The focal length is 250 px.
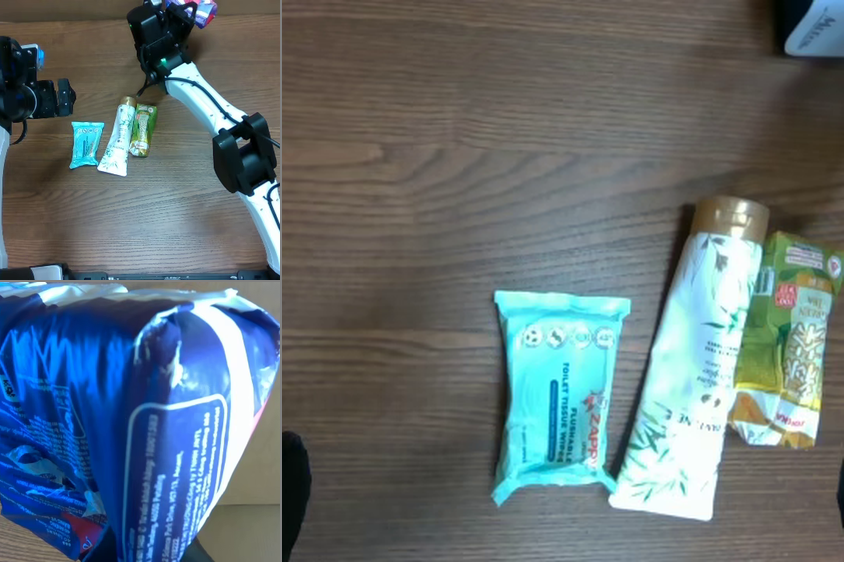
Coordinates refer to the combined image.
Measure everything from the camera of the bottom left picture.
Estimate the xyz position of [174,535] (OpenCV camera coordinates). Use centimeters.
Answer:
(0.8, 2.7, 6.0)

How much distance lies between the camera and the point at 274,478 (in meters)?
0.50

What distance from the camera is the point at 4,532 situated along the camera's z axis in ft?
0.88

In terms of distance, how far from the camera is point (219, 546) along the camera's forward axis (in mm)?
702

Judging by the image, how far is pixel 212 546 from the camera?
2.322 ft

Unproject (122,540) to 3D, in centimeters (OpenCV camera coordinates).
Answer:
(-0.4, 2.9, 6.3)

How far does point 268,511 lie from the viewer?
685mm

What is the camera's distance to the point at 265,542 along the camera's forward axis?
0.67m

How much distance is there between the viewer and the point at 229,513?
719mm

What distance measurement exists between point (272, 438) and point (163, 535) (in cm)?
35.3

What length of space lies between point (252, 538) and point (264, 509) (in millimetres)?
86

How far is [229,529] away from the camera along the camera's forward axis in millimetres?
706

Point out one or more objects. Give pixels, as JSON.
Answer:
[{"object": "blue packet", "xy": [96, 414]}]
